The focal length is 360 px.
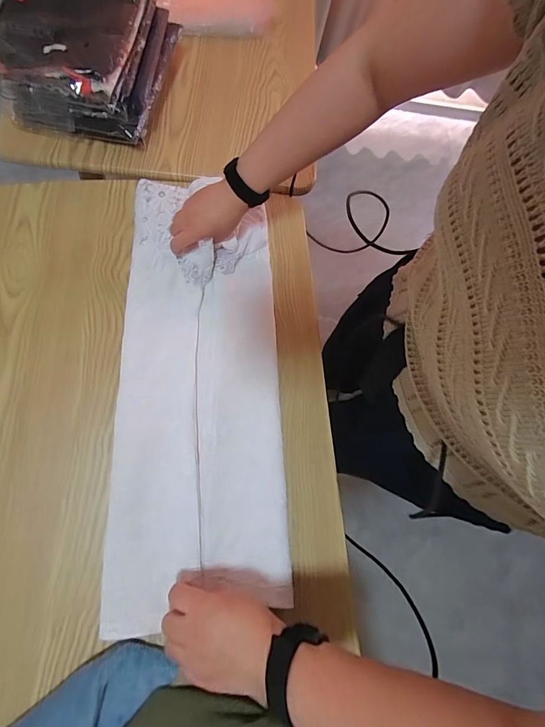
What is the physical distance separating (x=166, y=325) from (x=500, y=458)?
41.3cm

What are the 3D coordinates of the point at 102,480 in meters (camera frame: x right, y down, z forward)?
(-0.227, 0.137, 0.490)

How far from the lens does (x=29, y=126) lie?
511 mm

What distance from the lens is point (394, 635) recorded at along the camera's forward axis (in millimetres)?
1215

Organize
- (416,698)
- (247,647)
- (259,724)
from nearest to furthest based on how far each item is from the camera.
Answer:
(416,698) → (247,647) → (259,724)

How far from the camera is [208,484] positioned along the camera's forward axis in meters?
0.500

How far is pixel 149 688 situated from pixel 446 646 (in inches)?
46.42

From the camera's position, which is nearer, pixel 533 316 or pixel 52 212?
pixel 533 316

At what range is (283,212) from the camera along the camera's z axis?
0.605 m

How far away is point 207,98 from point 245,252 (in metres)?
0.343

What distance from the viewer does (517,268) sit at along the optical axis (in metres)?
0.205

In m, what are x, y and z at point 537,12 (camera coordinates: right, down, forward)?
(0.143, -0.193, 0.177)

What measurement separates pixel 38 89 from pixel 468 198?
595 millimetres

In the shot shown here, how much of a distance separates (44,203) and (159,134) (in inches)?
9.32

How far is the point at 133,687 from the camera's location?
0.459 m

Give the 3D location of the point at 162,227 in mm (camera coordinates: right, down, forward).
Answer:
(-179, -225, 523)

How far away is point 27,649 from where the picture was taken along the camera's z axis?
1.490ft

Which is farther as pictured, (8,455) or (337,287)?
(337,287)

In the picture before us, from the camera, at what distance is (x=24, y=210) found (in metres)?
0.514

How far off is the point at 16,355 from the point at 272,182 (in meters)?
0.423

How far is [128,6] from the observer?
0.428m

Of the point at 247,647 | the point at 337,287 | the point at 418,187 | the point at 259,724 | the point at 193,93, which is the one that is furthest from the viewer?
the point at 418,187

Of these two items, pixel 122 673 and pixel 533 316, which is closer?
pixel 533 316
